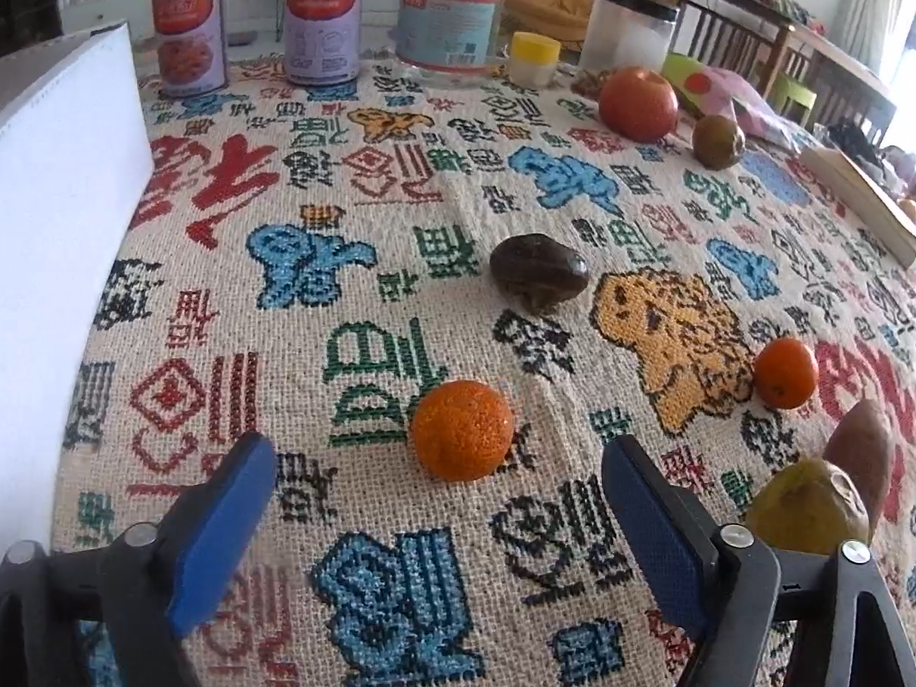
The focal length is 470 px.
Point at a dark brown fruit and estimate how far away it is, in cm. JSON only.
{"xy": [538, 272], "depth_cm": 18.4}
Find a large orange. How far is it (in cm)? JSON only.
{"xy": [462, 430], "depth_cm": 13.5}
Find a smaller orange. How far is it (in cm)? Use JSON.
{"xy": [786, 372], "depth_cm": 16.5}
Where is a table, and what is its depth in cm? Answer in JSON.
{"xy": [365, 281], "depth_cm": 20.2}
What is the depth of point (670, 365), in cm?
18.7
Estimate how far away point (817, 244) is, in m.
0.293
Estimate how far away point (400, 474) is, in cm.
14.5
